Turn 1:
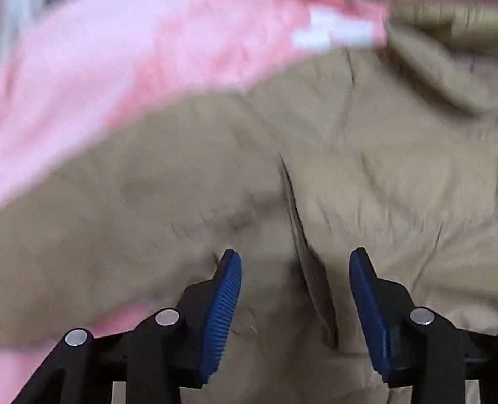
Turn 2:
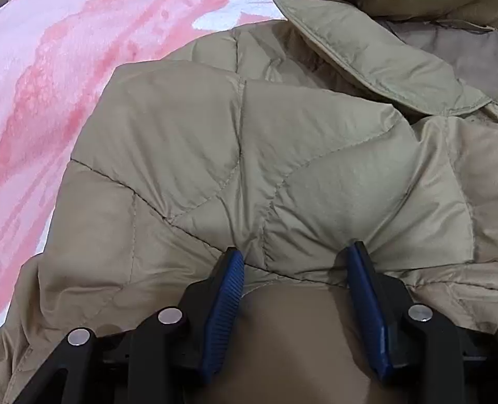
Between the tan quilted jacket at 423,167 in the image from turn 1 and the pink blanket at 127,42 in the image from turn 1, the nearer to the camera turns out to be the tan quilted jacket.
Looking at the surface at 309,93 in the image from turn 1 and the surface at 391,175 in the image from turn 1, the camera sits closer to the surface at 391,175 in the image from turn 1.
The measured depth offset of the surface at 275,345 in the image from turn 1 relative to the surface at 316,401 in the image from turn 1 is 0.8 inches.
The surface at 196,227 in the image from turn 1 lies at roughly 7.5 inches from the camera.
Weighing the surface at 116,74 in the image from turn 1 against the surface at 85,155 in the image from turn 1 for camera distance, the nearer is the surface at 85,155 in the image from turn 1.
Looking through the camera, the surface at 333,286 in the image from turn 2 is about 4.3 inches away.
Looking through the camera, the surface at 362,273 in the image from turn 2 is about 3.6 inches away.
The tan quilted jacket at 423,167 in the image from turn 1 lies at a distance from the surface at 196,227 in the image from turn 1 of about 6.0 inches.
